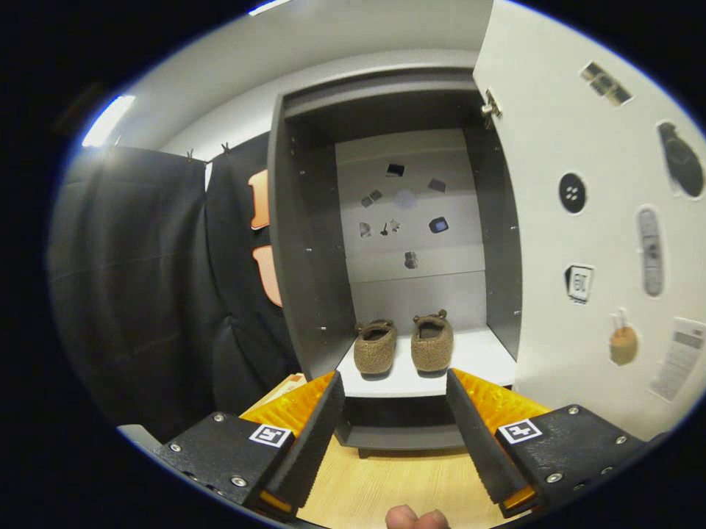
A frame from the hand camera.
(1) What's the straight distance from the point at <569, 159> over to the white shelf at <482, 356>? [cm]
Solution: approx. 41.2cm
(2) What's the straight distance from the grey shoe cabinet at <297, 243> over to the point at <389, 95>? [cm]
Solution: approx. 33.5cm
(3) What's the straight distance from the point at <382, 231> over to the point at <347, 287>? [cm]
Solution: approx. 18.1cm
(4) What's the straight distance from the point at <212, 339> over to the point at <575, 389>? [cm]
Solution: approx. 123.7cm
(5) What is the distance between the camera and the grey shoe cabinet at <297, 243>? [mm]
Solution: approx. 385mm
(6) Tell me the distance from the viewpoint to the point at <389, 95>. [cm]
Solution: approx. 31.2cm
